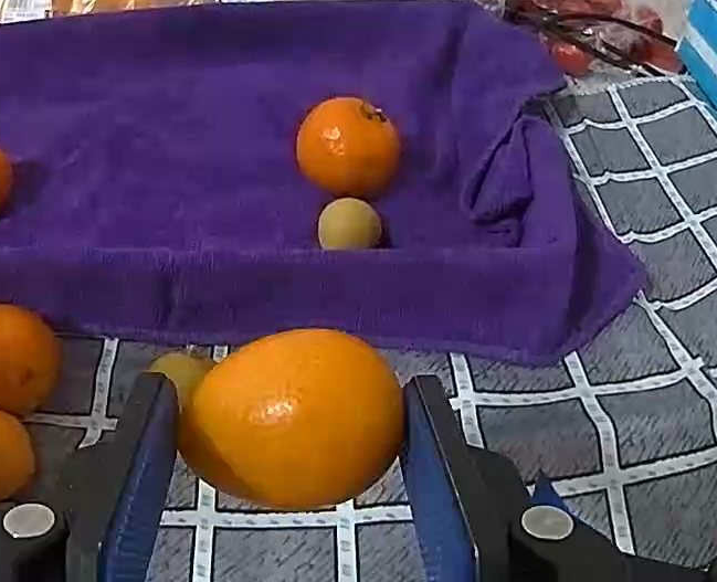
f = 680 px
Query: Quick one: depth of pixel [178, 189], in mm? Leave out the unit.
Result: 300
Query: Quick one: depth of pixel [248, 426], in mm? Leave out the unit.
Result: 107
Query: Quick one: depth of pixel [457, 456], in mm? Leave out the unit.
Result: 96
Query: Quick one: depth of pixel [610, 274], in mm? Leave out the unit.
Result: 254
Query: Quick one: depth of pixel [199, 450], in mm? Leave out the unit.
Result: 111
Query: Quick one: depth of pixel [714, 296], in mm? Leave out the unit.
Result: 252
